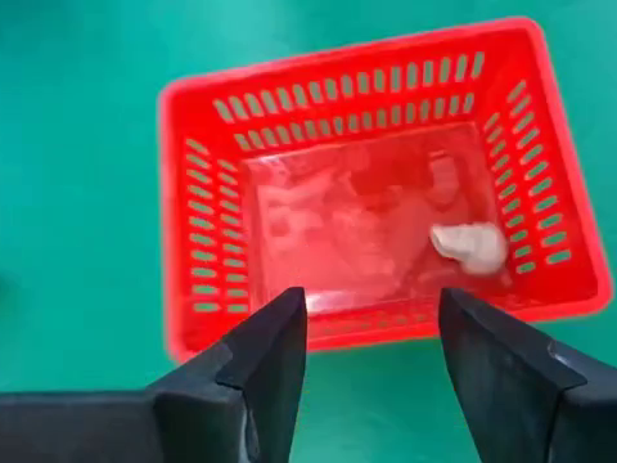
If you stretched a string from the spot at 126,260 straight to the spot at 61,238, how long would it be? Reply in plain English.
A string stretched from the spot at 126,260 to the spot at 61,238 would measure 4.5 cm.
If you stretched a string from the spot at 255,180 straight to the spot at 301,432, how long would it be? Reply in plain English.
A string stretched from the spot at 255,180 to the spot at 301,432 would measure 13.0 cm.
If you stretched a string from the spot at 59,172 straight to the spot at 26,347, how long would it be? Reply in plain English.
A string stretched from the spot at 59,172 to the spot at 26,347 would measure 10.2 cm.
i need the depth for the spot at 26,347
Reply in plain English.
The spot at 26,347 sits 23.7 cm from the camera.
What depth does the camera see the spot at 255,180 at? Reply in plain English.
As far as I can tell, the spot at 255,180 is 22.8 cm from the camera.
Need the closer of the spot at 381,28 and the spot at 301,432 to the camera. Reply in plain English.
Checking the spot at 381,28 against the spot at 301,432, the one with less depth is the spot at 301,432.
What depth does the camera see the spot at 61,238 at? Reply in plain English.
In camera coordinates, the spot at 61,238 has a depth of 25.1 cm.
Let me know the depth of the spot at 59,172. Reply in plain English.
The estimated depth of the spot at 59,172 from the camera is 25.8 cm.
